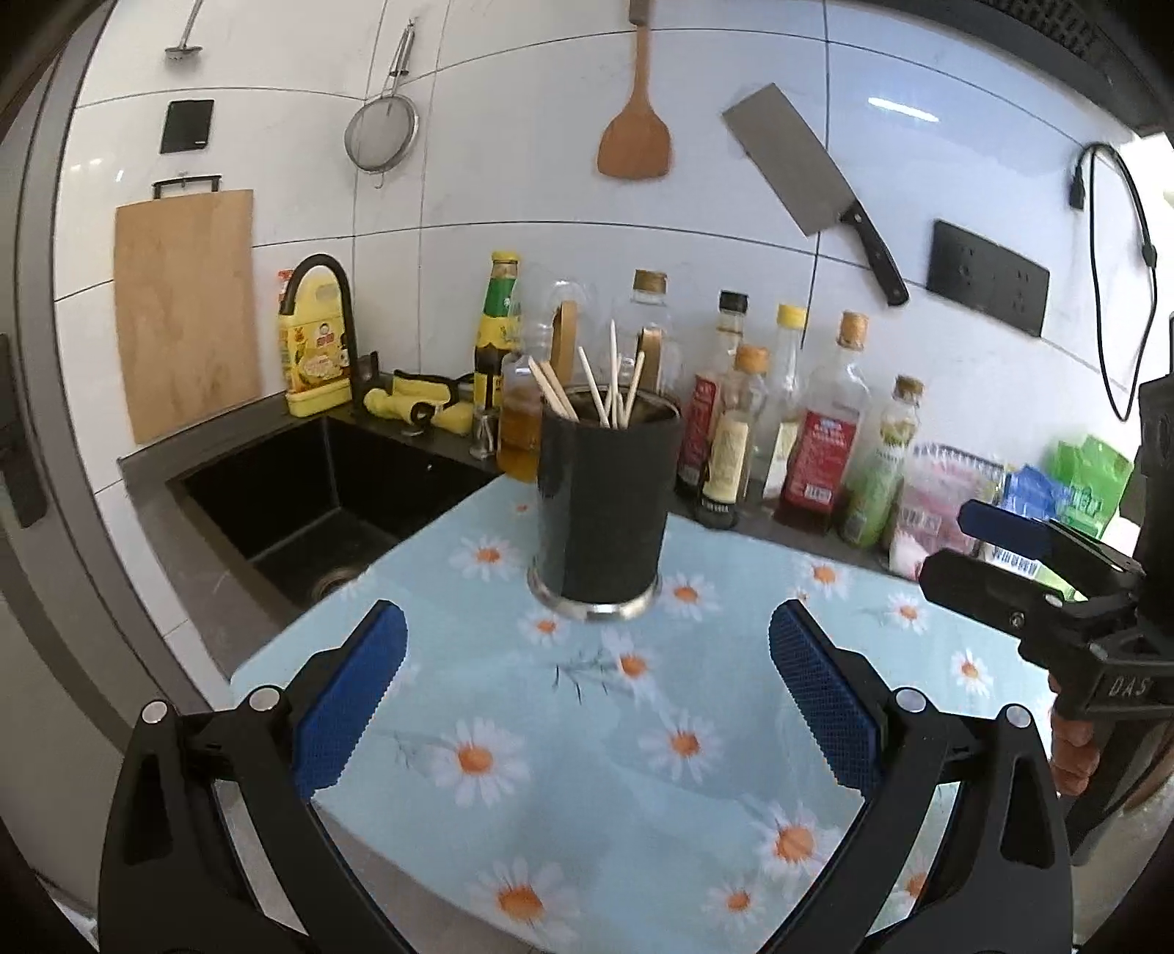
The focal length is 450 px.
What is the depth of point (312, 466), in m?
0.693
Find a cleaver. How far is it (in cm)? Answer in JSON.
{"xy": [780, 144], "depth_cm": 36.9}
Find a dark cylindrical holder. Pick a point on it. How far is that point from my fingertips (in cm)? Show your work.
Where the fingertips would meet: at (585, 595), depth ≈ 13.1 cm
Dark cylindrical holder: at (605, 481), depth ≈ 30.1 cm
Forward = object depth − fingertip depth = 30.1 − 13.1 = 17.0 cm
Right of the fingertips ≈ 1.3 cm
Down from the fingertips ≈ -3.2 cm
Straight-line distance = √(forward² + right² + down²) = √(17.0² + 1.3² + (-3.2)²) = 17.3 cm
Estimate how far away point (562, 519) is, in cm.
32.5
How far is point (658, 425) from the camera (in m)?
0.292
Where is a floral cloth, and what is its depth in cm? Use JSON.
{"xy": [633, 787], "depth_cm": 22.4}
